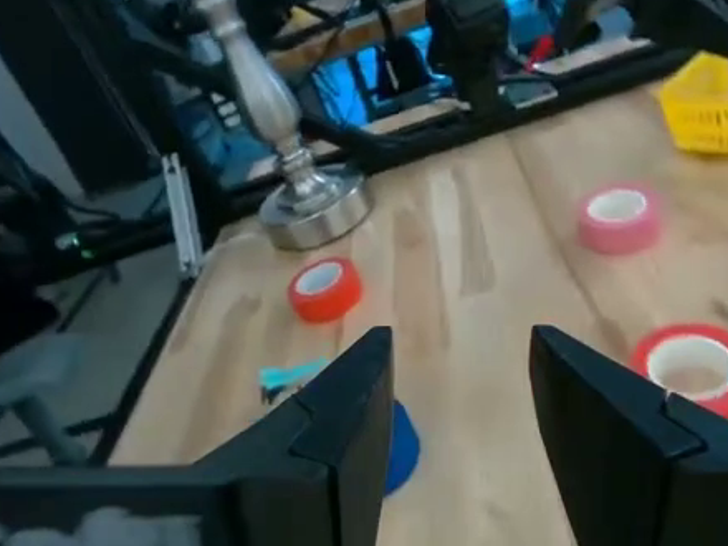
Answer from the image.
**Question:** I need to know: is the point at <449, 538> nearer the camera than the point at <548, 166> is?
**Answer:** yes

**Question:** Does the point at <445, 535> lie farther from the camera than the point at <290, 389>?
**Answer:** no

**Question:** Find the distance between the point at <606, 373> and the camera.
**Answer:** 83mm

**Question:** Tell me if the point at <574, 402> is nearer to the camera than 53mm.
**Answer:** no

